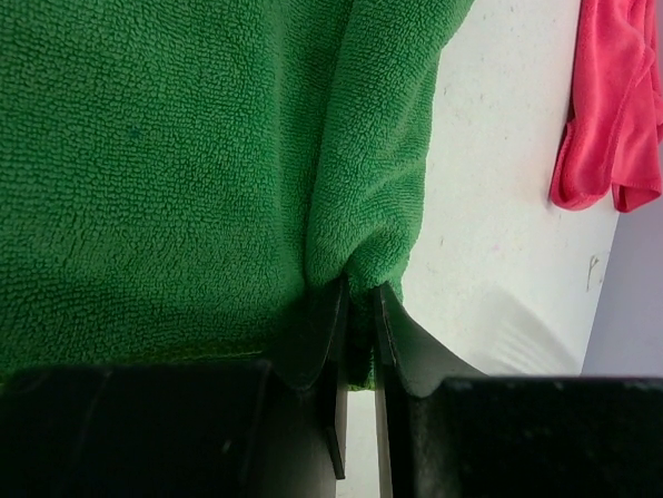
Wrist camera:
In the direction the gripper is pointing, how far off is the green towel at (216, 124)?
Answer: 0.7 centimetres
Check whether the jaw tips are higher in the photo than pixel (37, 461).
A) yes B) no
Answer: A
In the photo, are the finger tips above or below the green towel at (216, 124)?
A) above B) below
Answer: B
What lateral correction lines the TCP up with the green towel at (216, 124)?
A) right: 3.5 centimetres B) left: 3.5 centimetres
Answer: B
